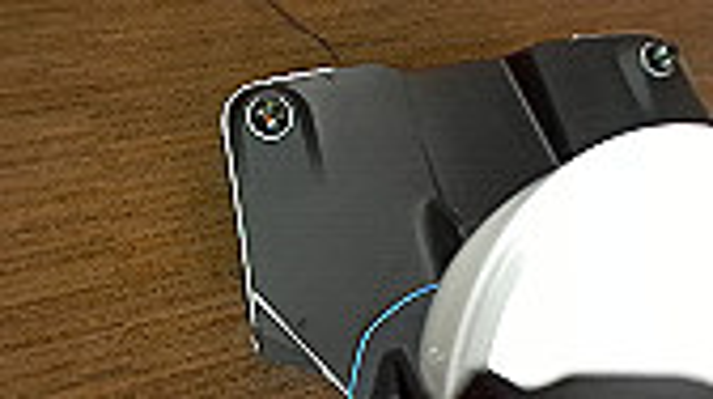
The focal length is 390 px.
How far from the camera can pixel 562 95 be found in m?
0.52

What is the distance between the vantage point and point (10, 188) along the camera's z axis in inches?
24.87

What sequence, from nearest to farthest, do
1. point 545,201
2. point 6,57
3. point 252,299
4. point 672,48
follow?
point 545,201 < point 252,299 < point 672,48 < point 6,57

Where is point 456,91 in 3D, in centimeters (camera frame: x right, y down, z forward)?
(14.1, -15.4, 54.5)

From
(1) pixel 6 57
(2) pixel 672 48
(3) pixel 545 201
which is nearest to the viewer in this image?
(3) pixel 545 201

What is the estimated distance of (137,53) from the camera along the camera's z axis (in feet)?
2.28

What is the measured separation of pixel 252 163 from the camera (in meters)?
0.44

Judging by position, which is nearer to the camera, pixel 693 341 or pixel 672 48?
pixel 693 341

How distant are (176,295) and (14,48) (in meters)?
0.53

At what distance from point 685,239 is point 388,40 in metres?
0.65

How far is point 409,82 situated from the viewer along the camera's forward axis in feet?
1.79

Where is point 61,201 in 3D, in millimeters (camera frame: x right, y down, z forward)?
(-488, 3, 637)

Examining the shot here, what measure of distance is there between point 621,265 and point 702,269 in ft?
0.12

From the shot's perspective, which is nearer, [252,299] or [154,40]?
[252,299]

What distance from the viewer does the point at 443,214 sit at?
1.436 feet

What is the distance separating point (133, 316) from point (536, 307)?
635 millimetres

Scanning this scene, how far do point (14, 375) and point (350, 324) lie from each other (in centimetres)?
59.3

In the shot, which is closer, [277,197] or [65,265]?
[277,197]

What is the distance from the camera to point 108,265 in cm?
62.0

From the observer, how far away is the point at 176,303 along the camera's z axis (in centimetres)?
60.7

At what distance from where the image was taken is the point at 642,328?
0.15 m

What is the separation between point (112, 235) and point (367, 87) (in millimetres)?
477

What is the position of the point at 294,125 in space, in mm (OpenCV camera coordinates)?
(-73, -88, 455)
